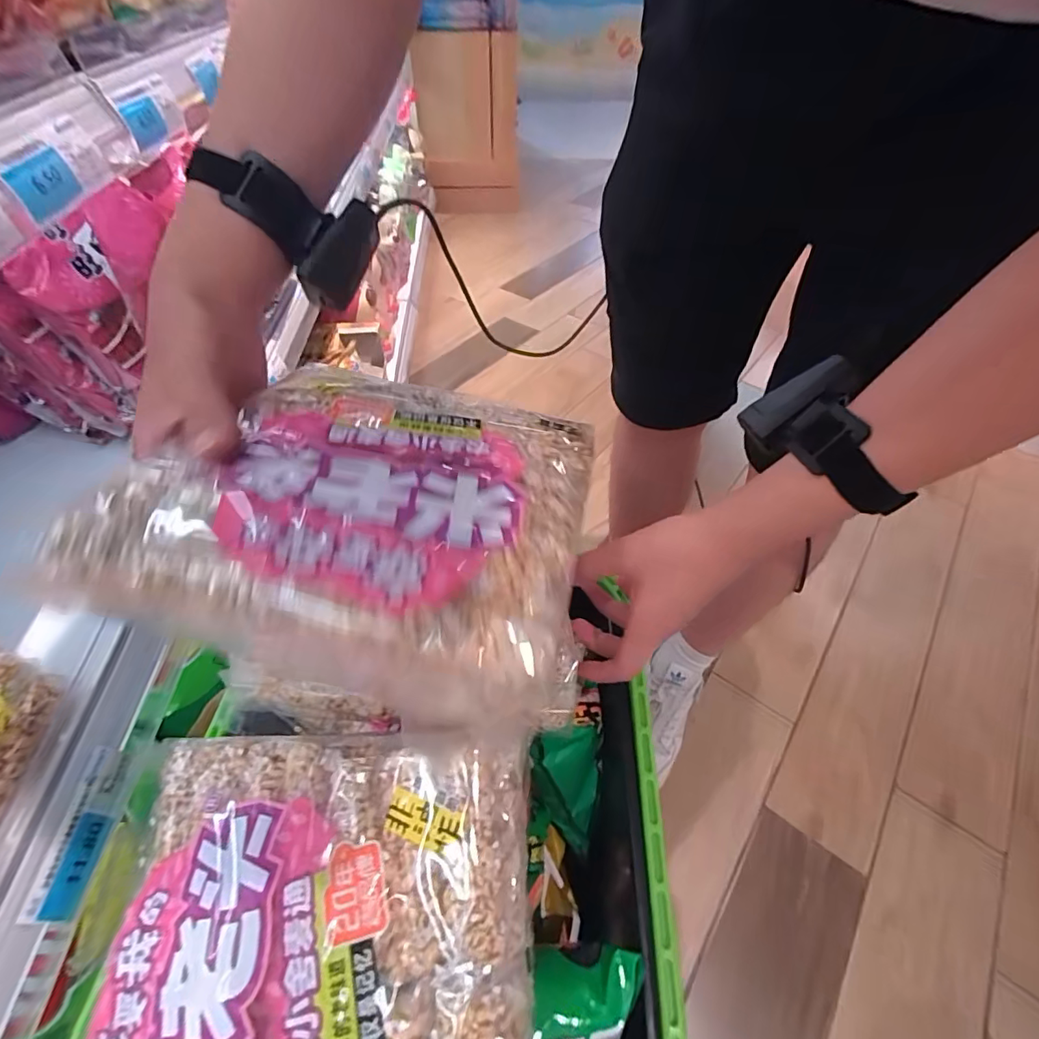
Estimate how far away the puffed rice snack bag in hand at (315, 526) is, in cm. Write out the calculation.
Edges: (38, 553), (575, 683)
True size ≈ 29.0 cm
Size in pixels = sqrt((575 - 38)^2 + (683 - 553)^2) = 553 px
Focal length ≈ 510 px
Distance = focal length * true size / size in pixels = 510 * 29.0 / 553 = 26.7 cm
